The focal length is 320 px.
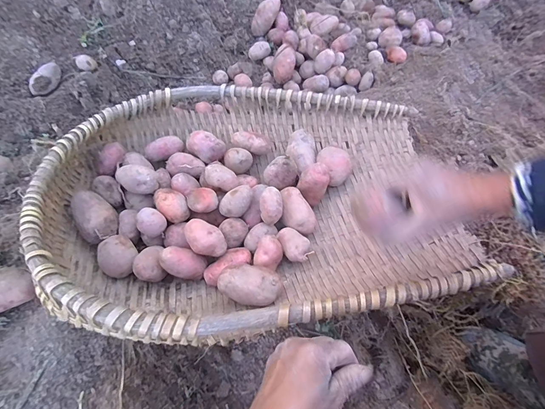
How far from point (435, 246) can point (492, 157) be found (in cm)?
27.9

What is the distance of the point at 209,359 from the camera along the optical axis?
51.7 centimetres

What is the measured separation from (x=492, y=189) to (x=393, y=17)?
83.8cm

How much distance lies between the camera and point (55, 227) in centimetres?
47.0

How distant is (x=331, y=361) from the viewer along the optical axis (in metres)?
0.240

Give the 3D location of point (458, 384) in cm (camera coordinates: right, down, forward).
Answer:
(29.5, 28.5, 50.6)

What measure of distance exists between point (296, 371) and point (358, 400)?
373mm

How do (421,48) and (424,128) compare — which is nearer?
(424,128)

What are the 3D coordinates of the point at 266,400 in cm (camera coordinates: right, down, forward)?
(-0.4, 14.2, 23.2)

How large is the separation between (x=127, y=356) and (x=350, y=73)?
0.740 m

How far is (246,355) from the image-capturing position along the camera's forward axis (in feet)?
1.743

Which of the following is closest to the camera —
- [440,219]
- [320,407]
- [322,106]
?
[320,407]

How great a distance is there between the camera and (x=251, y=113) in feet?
1.989

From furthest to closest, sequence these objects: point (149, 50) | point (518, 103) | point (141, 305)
point (149, 50) → point (518, 103) → point (141, 305)

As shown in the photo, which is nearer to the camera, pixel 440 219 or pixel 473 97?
pixel 440 219

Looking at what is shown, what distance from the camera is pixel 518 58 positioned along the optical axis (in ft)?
2.611

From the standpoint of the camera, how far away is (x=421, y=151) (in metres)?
0.599

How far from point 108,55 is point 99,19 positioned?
4.22 inches

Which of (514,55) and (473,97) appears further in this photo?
(514,55)

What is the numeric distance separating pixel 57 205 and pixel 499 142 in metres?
0.771

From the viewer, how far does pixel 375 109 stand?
1.936 ft

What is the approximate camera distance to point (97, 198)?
508 mm

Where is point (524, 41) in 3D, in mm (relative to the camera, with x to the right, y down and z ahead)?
(744, -482, 942)
